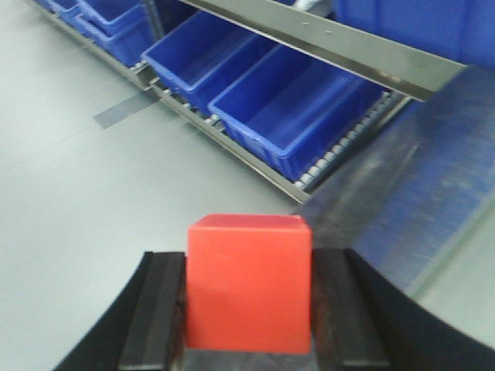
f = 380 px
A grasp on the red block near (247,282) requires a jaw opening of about 34 mm.
